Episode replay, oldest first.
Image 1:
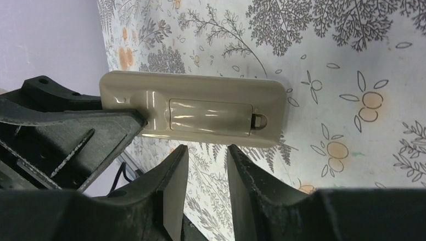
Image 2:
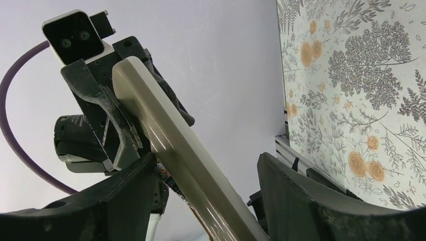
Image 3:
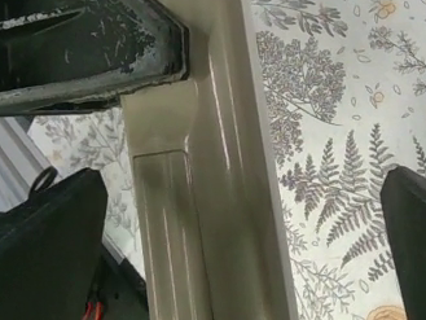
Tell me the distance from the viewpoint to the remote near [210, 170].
14.4 centimeters.
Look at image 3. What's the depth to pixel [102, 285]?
53.3 centimeters.
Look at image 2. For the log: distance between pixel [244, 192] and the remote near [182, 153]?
69.6 centimeters.
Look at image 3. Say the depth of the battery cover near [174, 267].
15.2 centimeters.
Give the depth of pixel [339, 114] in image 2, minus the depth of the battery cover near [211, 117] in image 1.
24.8 centimeters.
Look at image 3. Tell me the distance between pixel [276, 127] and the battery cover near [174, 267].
29.9 centimeters.
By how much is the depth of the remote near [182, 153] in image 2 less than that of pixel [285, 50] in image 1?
3.5 centimeters.
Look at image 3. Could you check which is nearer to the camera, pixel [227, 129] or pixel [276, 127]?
Pixel [227, 129].
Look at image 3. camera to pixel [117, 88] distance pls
14.8 centimeters.
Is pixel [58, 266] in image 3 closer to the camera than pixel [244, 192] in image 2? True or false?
True.
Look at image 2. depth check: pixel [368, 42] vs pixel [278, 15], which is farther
Pixel [278, 15].
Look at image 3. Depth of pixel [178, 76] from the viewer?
14.1 centimeters.
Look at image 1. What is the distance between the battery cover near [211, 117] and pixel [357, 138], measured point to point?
8.8 centimeters.
